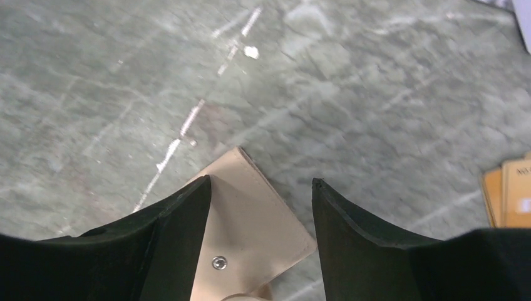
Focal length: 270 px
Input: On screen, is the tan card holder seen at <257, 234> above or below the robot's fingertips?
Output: below
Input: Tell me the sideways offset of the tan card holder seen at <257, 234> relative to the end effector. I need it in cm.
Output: left by 0.2 centimeters
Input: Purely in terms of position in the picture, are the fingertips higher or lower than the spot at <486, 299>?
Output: higher
